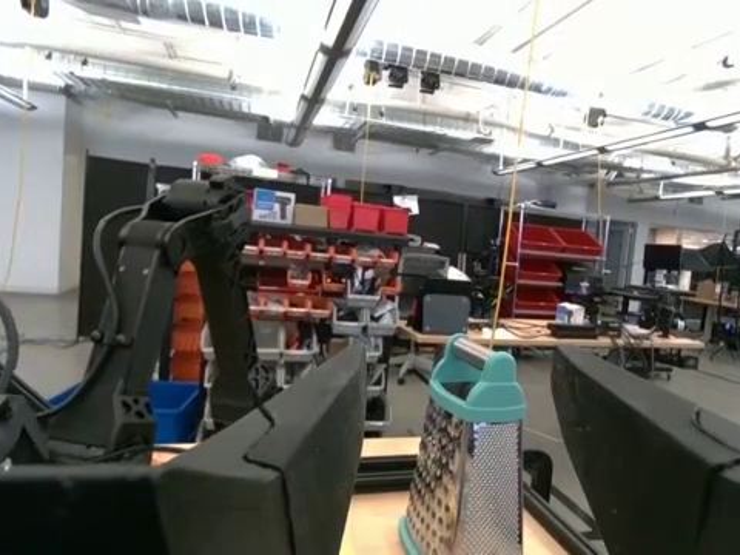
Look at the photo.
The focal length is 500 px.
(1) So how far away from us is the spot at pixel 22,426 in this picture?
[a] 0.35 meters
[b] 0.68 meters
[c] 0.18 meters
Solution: a
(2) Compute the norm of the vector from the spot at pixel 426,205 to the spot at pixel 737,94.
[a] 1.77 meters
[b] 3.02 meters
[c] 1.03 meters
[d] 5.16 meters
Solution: b
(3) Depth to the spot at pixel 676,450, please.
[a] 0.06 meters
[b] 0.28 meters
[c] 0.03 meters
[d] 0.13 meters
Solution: a
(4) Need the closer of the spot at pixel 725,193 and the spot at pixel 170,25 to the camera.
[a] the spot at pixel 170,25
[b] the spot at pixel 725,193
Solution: a
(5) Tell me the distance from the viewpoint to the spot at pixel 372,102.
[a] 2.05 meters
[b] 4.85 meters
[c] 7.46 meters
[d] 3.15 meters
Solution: b
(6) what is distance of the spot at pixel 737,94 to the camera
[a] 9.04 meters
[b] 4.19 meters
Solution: b
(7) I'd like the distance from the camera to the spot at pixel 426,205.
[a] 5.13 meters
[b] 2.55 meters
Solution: a
